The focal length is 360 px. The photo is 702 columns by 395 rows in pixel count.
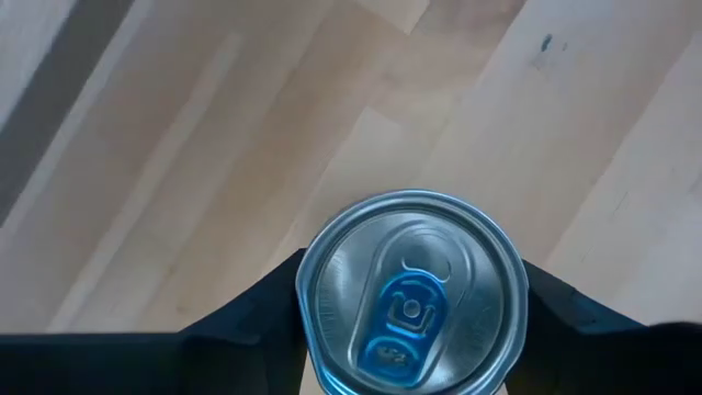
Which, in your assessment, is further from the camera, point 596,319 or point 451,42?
point 451,42

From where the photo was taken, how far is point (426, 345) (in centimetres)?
7.6

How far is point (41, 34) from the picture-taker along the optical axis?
0.21 meters

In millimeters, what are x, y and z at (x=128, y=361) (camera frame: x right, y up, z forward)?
(-23, -16, 36)

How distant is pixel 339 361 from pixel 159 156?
19.0cm

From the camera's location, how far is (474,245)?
0.261 ft

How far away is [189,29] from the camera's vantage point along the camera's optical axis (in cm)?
21.2

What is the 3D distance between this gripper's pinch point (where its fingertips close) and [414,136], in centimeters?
11.9

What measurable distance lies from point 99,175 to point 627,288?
327 millimetres

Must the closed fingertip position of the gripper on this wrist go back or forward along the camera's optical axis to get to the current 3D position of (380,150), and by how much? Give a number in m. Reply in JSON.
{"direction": "forward", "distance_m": 0.102}

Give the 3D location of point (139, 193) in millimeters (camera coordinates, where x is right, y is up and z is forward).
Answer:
(-131, 5, 215)

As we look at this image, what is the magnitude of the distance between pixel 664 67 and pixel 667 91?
1.4 cm

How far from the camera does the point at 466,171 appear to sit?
0.21 m

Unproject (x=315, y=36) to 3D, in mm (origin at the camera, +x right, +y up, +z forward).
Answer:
(-23, 98, 210)

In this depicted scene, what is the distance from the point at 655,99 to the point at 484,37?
10.7 cm

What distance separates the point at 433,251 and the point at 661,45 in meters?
0.23

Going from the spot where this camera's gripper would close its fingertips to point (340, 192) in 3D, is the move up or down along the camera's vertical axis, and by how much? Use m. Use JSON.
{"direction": "up", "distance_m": 0.024}

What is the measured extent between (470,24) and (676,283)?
0.645 ft

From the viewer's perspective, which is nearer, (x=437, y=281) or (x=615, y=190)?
(x=437, y=281)

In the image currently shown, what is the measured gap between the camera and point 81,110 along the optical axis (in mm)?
214

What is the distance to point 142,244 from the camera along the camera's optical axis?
0.22 m

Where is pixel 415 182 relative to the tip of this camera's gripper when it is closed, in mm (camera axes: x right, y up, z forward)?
(26, 30, 102)

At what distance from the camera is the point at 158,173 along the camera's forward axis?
0.21 meters

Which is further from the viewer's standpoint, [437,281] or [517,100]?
[517,100]

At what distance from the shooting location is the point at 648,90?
0.21 meters
